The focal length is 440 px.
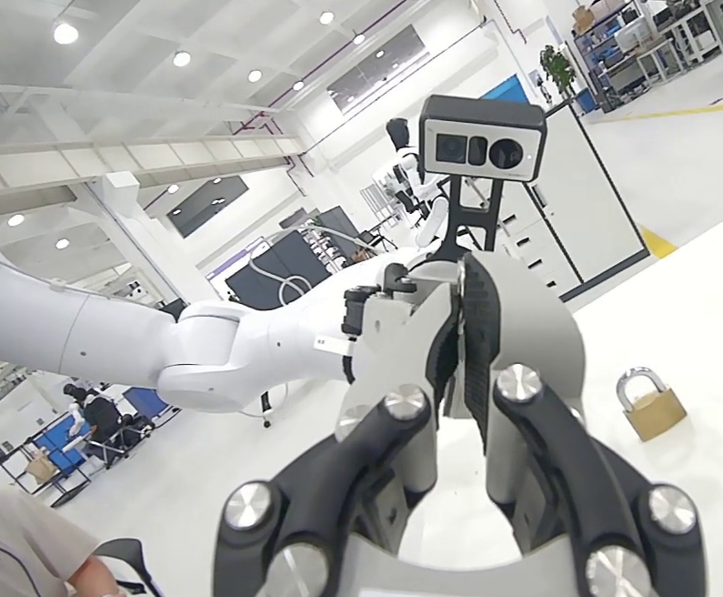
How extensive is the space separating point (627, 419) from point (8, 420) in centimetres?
695.9

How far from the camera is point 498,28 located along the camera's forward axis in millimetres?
5454

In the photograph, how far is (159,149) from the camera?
5.972 m

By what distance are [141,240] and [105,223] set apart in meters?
0.473

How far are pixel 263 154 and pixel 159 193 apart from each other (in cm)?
149.7

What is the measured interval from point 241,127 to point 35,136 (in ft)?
8.166

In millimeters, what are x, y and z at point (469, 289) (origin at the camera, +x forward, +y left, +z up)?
(111, -29, 2)

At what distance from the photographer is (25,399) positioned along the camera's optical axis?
18.809 feet

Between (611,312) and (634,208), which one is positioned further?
(634,208)

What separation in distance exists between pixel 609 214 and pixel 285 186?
4.955 m

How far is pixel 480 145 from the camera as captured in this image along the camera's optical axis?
0.717 feet

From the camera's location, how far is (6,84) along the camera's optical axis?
418.8 centimetres

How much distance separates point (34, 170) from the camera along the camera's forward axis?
474.8 centimetres

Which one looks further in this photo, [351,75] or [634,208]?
[351,75]

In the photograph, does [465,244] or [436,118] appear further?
[465,244]

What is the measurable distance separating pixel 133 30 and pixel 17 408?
14.647 feet

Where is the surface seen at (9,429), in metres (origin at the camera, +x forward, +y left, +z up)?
(5.620, 4.066, -1.516)

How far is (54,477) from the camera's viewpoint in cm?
538.4

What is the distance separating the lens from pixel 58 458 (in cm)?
544.4

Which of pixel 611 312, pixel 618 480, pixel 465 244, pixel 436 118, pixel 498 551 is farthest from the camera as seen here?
pixel 611 312

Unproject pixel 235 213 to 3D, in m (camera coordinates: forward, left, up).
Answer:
(6.393, 1.681, 1.178)

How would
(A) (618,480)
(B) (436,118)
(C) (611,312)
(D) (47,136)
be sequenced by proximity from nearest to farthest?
(A) (618,480), (B) (436,118), (C) (611,312), (D) (47,136)

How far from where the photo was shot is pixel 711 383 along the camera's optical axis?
31.9 centimetres
